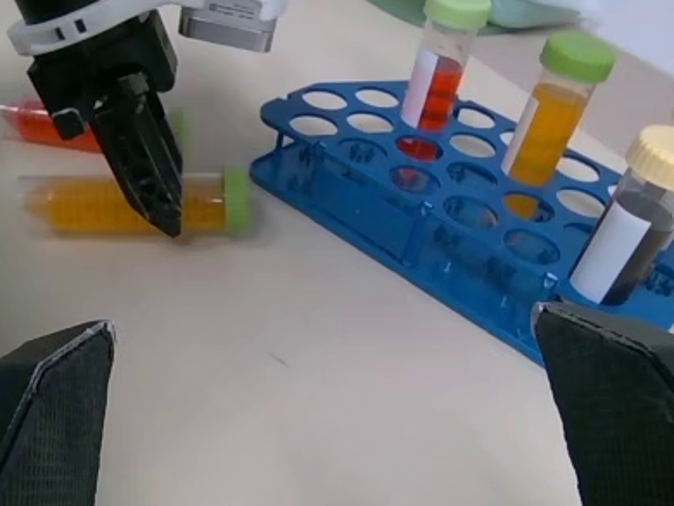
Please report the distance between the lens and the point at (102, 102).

About 0.287 m.

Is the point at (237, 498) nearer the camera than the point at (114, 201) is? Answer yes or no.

Yes.

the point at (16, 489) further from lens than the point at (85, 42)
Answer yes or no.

No.

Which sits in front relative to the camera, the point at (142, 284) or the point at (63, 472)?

The point at (63, 472).

